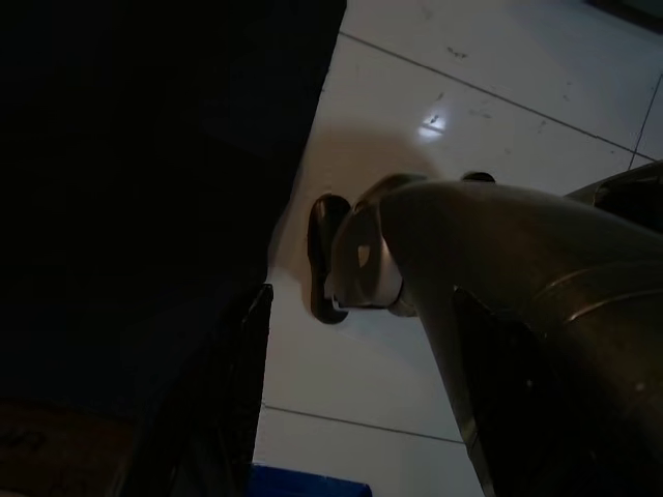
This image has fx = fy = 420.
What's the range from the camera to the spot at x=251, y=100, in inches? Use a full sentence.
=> From the viewpoint of this photo, the spot at x=251, y=100 is 21.8 in away.
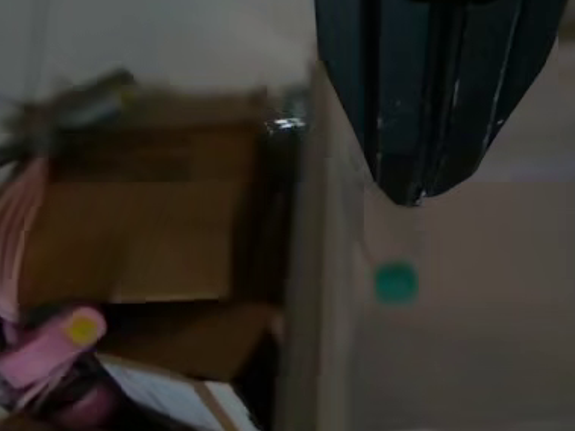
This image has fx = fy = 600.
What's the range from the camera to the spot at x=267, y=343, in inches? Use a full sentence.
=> From the viewpoint of this photo, the spot at x=267, y=343 is 26.2 in away.
